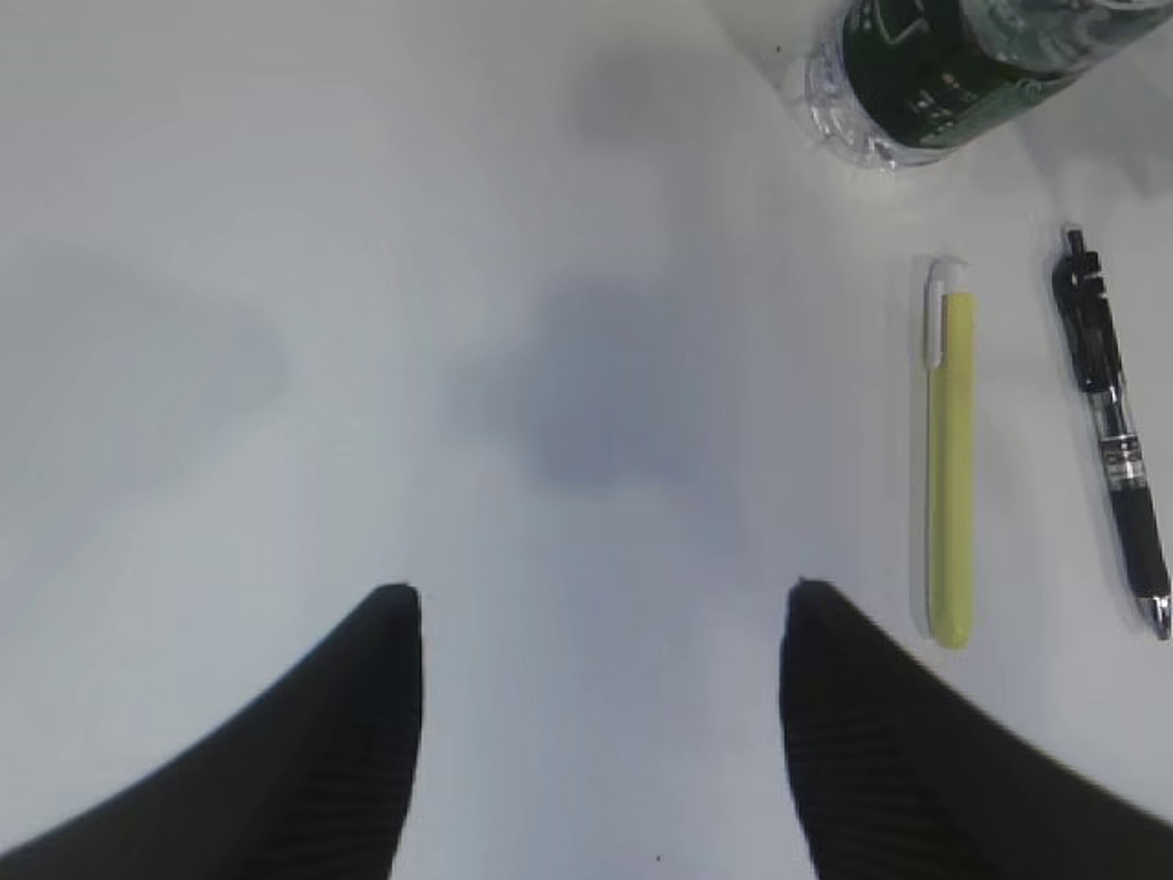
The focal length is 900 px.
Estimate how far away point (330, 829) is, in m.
0.083
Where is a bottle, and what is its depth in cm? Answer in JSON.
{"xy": [909, 77], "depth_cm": 26.2}
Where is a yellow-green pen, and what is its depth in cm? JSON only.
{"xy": [950, 307], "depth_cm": 30.5}
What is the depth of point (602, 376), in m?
0.282
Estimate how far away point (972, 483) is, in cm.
29.9
